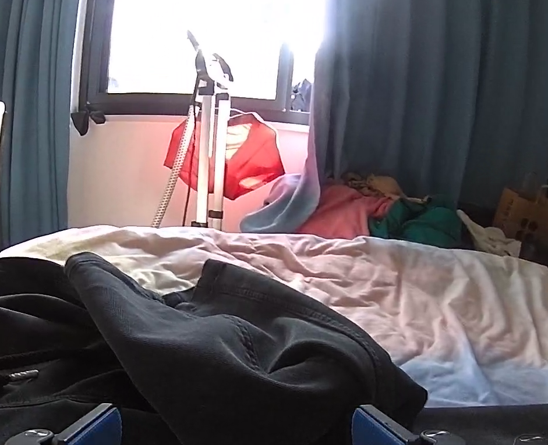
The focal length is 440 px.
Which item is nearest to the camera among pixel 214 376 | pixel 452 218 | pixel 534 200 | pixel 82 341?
pixel 214 376

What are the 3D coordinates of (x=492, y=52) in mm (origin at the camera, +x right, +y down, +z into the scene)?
(988, -816, 1725)

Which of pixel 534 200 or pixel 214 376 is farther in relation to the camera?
pixel 534 200

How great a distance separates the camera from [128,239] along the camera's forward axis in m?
0.662

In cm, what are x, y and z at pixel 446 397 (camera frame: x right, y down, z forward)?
(17.3, 16.3, 38.4)

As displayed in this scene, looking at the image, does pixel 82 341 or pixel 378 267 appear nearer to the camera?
pixel 82 341

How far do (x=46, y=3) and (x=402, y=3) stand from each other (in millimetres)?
1473

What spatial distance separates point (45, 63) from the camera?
62.67 inches

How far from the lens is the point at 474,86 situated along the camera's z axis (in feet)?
5.660

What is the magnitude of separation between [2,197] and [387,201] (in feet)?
5.197

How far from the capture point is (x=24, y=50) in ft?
5.153

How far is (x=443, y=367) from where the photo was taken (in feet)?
1.457

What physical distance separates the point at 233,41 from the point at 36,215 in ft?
3.796

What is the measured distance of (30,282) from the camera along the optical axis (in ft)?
1.387

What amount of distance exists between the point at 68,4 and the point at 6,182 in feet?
2.700

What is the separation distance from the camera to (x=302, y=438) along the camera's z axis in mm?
260

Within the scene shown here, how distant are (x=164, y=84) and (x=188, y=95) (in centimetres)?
15.0

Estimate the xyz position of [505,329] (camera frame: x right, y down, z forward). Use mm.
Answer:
(336, 138, 557)

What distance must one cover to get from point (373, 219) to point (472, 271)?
30.30 inches

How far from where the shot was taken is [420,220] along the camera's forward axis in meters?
1.419

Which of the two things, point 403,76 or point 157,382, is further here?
point 403,76

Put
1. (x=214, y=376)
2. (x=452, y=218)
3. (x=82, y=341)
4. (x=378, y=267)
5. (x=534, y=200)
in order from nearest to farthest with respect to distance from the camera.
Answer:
(x=214, y=376)
(x=82, y=341)
(x=378, y=267)
(x=452, y=218)
(x=534, y=200)

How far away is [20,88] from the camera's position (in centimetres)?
159.8
